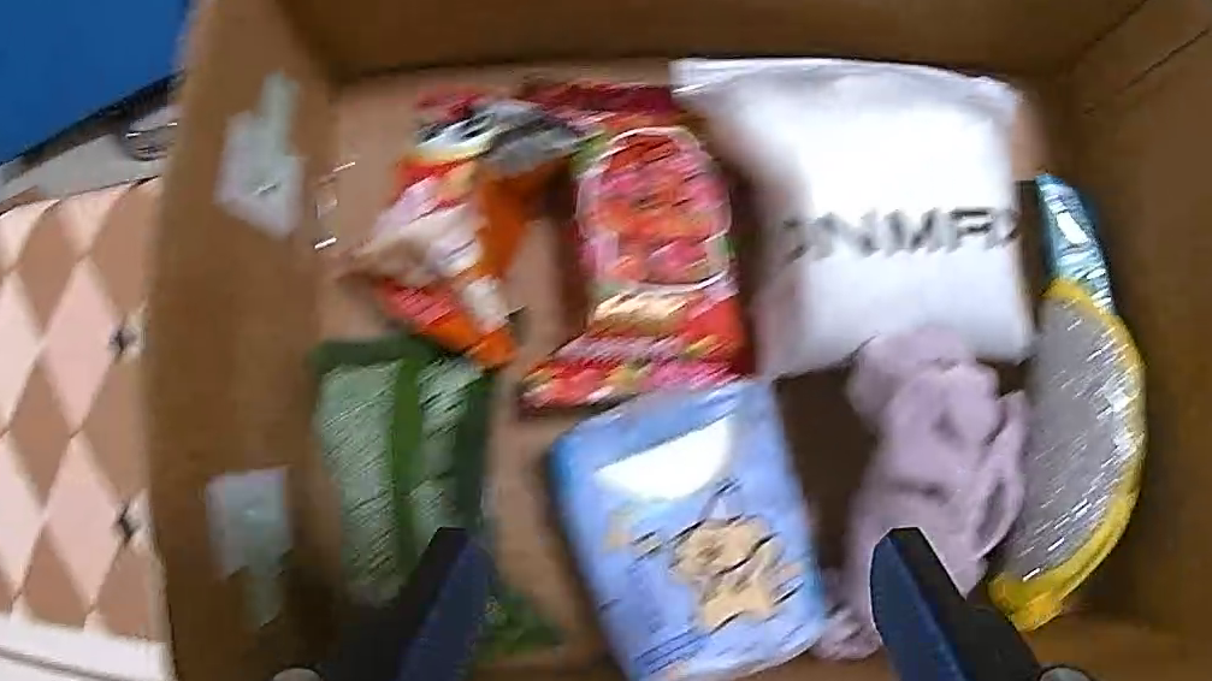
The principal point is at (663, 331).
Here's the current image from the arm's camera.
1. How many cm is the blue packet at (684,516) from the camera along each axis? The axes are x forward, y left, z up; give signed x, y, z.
(22.3, -0.3, -5.4)
